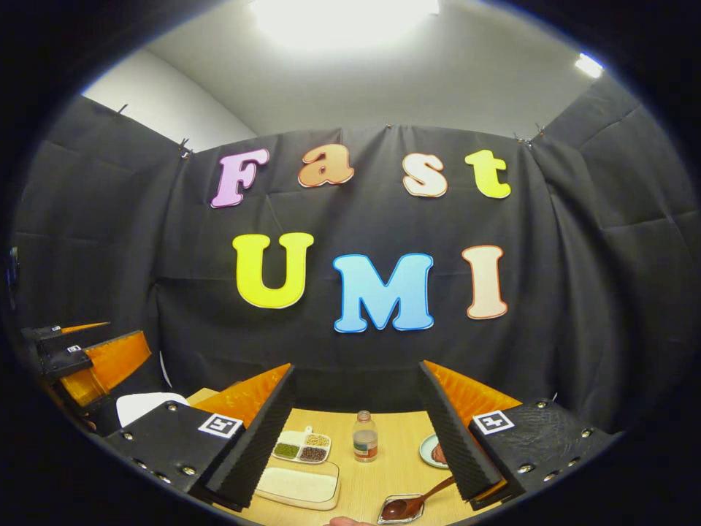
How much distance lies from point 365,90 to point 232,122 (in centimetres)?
147.3

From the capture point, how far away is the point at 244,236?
3.137ft

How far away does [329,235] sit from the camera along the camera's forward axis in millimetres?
938

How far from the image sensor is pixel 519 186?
0.901 m

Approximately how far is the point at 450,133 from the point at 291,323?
4.458 ft

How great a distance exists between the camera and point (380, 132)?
3.498 feet

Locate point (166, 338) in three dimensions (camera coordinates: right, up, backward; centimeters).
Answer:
(-90.1, -40.7, -82.6)

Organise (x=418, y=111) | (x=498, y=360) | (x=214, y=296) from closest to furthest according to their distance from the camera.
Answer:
1. (x=498, y=360)
2. (x=214, y=296)
3. (x=418, y=111)

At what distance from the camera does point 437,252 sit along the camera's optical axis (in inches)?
34.86

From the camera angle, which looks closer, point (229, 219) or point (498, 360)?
point (498, 360)

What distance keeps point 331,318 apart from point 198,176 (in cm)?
107.0

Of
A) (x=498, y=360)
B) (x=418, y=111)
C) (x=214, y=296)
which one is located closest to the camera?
(x=498, y=360)

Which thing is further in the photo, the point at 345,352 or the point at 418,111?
the point at 418,111

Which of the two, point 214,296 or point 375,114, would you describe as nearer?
point 214,296

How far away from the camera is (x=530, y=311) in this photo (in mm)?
760

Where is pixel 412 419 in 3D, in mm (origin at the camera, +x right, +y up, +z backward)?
(220, -642, -655)

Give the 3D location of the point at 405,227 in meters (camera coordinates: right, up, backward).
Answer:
(0.221, 0.162, -0.921)

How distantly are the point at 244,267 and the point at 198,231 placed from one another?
1.073 feet

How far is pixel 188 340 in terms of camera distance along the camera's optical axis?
84.6 centimetres

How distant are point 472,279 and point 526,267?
0.282 meters

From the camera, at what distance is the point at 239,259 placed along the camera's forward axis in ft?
3.066

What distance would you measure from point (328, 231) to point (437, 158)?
67.3cm

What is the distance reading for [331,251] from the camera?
0.923 m
